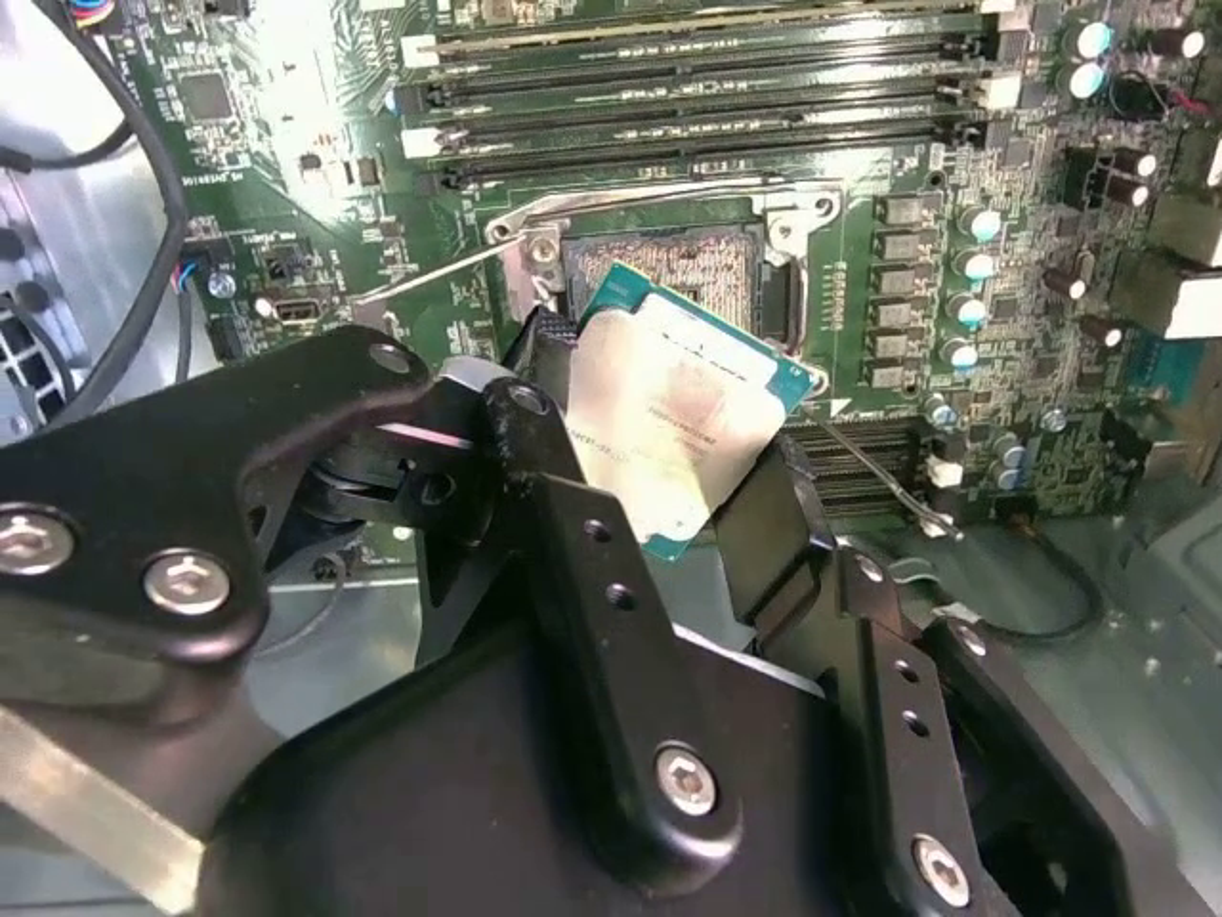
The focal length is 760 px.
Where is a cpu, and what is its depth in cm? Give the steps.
Position in the image: (663, 423)
Edge pixels: (570, 366), (749, 468)
Apparent size = sqrt((749 - 570)^2 + (468 - 366)^2) = 206 px
Physical size ≈ 4.2 cm
Depth = focal length * physical size / apparent size = 760 * 4.2 / 206 = 15.5 cm
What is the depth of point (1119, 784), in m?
0.185
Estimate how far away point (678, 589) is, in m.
0.266
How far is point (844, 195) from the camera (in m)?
0.218
